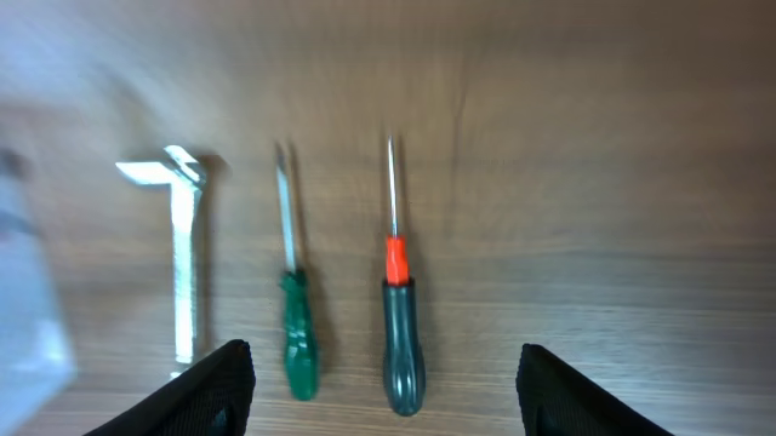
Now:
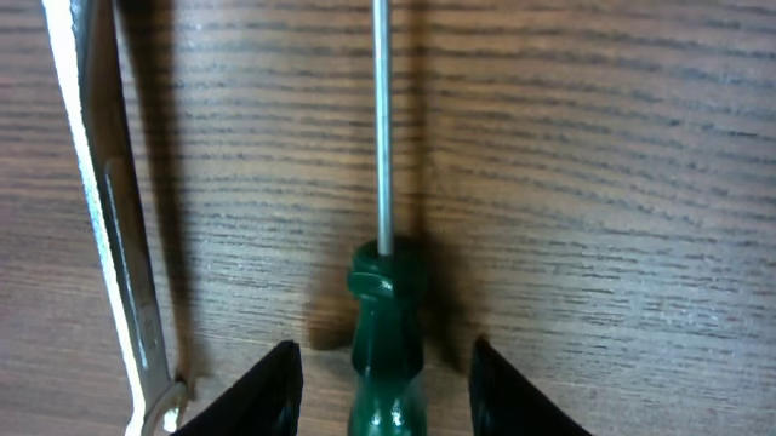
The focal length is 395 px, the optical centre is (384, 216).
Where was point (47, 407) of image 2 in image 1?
[123, 386]
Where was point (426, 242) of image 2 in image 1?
[311, 271]
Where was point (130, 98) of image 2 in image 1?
[196, 222]
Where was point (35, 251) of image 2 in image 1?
[140, 290]
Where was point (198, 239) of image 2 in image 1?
[218, 277]
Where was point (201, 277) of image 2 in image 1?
[218, 296]
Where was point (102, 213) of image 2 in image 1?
[186, 265]
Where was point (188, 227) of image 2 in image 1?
[214, 272]
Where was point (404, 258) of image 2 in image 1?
[300, 275]
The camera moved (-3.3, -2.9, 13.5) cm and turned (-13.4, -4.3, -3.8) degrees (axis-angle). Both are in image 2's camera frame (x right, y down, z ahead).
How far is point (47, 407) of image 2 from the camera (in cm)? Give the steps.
Match in image 1: (123, 386)
Lens distortion: small
Without the rotation = (123, 386) rotated by (13.4, 4.3, 3.8) degrees = (171, 266)
Disparity in y = 266 - 407 = -141 px
Pixels from centre = 266 - 216 = 50 px
Depth = (focal length × move down - pixels from centre × move ahead) / disparity = (395 × (-2.9) - 50 × 13.5) / (-141) = (-1145.5 - 675) / (-141) = -1820.5 / (-141) = 12.9 cm
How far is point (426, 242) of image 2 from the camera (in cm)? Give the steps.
Match in image 1: (311, 271)
Lens distortion: small
Without the rotation = (311, 271) rotated by (13.4, 4.3, 3.8) degrees = (341, 174)
Disparity in x = 341 - 426 = -85 px
Pixels from centre = 341 - 384 = -43 px
Depth = (focal length × move right - pixels from centre × move ahead) / disparity = (395 × (-3.3) - (-43) × 13.5) / (-85) = (-1303.5 - (-580.5)) / (-85) = -723 / (-85) = 8.5 cm
